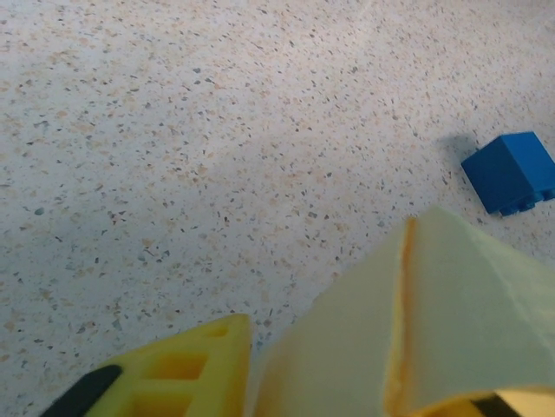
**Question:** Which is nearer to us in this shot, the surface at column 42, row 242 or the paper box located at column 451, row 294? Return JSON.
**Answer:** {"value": "paper box located at column 451, row 294"}

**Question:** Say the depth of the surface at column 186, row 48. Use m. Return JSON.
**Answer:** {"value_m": 0.198}

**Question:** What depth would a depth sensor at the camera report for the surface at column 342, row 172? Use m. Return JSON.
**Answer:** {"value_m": 0.192}

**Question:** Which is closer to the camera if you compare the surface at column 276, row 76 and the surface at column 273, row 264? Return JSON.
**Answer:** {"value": "surface at column 273, row 264"}

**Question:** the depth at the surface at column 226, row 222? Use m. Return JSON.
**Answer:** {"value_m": 0.159}

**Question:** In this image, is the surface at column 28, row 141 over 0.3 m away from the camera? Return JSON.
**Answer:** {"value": false}

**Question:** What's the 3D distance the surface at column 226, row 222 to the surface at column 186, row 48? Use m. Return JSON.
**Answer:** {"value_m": 0.112}

